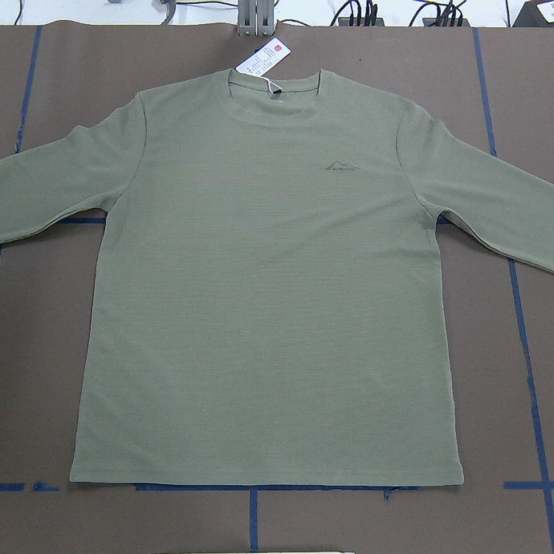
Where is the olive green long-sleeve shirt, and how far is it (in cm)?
(268, 301), 85.2 cm
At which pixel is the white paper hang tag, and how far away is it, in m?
(266, 57), 1.013 m
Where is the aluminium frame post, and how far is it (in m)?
(255, 17), 0.987 m
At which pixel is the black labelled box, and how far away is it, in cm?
(545, 14), 110.4 cm
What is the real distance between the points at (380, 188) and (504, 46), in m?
0.39
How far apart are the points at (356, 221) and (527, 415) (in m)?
0.38
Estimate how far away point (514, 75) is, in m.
1.01
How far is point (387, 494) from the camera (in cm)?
75.6
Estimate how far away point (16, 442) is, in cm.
77.1
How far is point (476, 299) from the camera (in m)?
0.86
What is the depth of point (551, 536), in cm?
73.8
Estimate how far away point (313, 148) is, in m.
0.95
